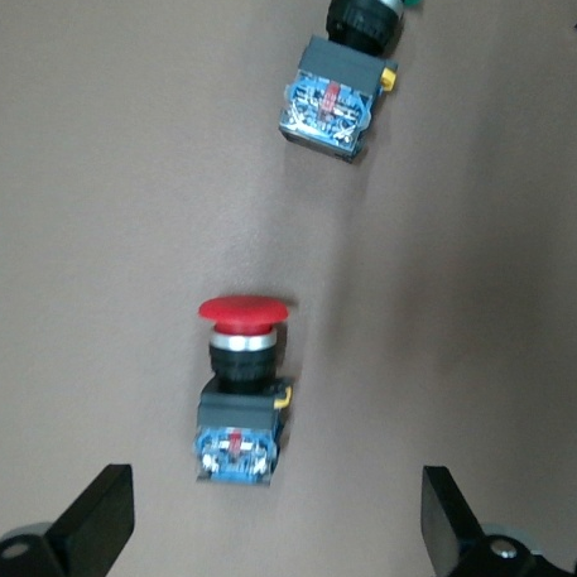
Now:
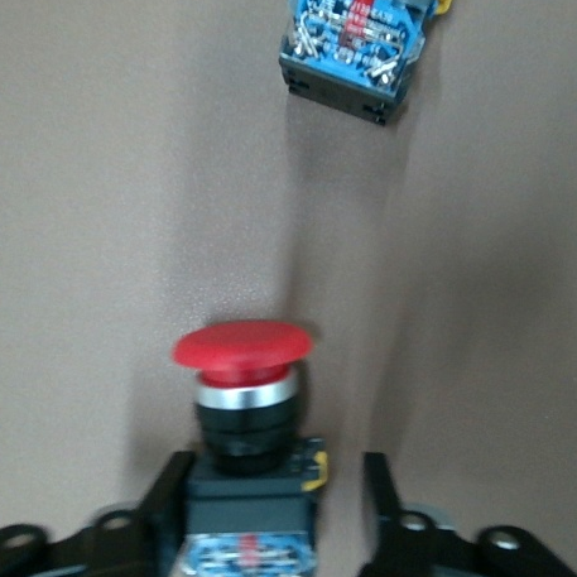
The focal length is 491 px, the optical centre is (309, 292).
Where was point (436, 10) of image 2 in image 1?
[383, 90]
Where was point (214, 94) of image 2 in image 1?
[235, 141]
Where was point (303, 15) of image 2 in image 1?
[294, 99]
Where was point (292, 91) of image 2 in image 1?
[288, 140]
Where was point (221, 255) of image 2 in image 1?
[240, 251]
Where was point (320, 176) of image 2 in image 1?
[307, 197]
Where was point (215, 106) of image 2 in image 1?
[236, 149]
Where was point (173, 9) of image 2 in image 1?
[208, 83]
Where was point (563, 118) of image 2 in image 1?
[474, 158]
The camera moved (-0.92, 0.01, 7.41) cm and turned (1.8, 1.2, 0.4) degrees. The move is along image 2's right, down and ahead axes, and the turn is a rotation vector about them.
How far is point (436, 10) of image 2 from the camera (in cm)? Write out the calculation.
Same point in image 1: (383, 90)
Lens distortion: small
With the camera's turn undone = (383, 90) rotated by (-1.8, -1.2, -0.4) degrees = (370, 108)
Parallax in y = 108 - 10 = 98 px
Pixels from centre = 108 - 292 = -184 px
Depth = (focal length * move down - pixels from centre * move ahead) / parallax = (491 * 0.01 - (-184) * 7.41) / 98 = (4.91 - (-1363.44)) / 98 = 1368.35 / 98 = 14.0 cm
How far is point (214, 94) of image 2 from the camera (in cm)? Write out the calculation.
Same point in image 1: (235, 141)
Lens distortion: small
With the camera's turn undone = (235, 141) rotated by (-1.8, -1.2, -0.4) degrees = (224, 158)
Parallax in y = 158 - 94 = 64 px
Pixels from centre = 158 - 292 = -134 px
Depth = (focal length * move down - pixels from centre * move ahead) / parallax = (491 * 0.01 - (-134) * 7.41) / 64 = (4.91 - (-992.94)) / 64 = 997.85 / 64 = 15.6 cm
